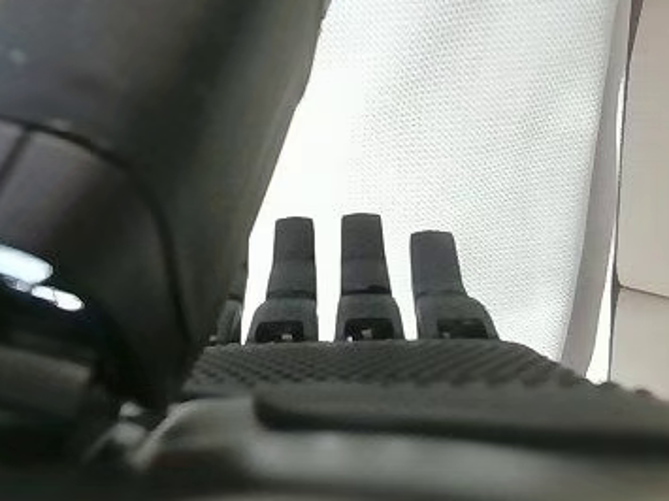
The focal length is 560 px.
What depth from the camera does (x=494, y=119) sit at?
37.5 centimetres

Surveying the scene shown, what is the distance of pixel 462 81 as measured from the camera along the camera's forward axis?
36.3cm

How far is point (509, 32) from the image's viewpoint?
0.352 metres

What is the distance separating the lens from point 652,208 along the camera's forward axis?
0.493 meters

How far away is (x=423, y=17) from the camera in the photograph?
1.129 feet
